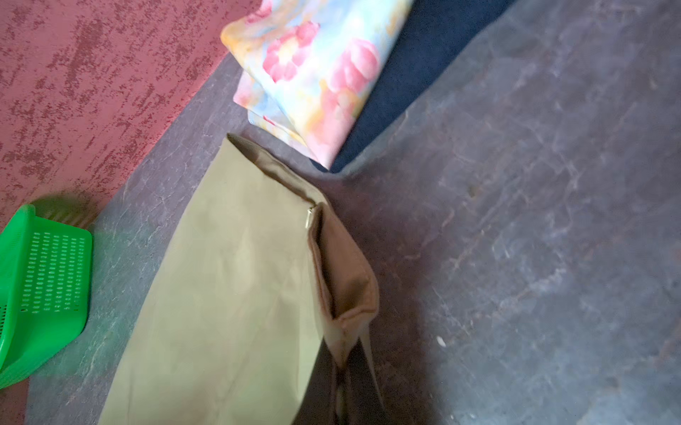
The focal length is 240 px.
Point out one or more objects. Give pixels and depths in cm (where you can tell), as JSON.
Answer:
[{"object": "green perforated basket", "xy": [40, 287]}, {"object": "folded denim skirt", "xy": [416, 66], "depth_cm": 16.9}, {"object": "folded floral skirt", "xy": [313, 73], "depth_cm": 16.5}]

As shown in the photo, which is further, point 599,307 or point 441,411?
point 441,411

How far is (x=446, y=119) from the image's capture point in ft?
0.61

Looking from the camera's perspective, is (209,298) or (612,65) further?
(209,298)

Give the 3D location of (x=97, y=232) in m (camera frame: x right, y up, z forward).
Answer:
(-0.490, -0.050, 0.491)

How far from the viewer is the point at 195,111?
38.4 cm

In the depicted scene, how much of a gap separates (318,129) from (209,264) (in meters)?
0.21

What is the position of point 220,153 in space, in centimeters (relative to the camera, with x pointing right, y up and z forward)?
(-15.2, 6.5, 31.4)

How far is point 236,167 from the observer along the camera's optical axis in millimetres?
290

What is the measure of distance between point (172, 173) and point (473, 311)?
1.423ft

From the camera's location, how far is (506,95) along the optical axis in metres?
0.17

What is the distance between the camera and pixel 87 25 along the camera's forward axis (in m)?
0.30

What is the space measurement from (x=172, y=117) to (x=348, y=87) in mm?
429

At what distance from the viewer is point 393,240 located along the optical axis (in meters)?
0.19

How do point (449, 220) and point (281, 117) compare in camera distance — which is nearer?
point (449, 220)

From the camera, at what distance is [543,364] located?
5.25 inches

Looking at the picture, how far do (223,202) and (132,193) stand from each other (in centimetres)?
28.4

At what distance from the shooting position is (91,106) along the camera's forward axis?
1.230 feet
